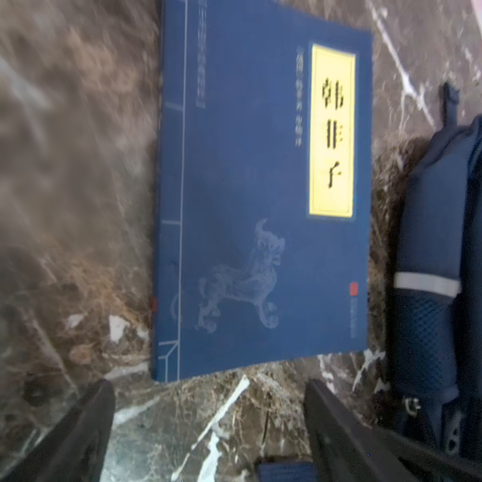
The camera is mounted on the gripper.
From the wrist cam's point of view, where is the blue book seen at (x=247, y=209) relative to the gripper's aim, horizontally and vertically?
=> 2.3 cm right; 3.8 cm up
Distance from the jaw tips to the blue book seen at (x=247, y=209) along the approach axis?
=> 7.1 cm
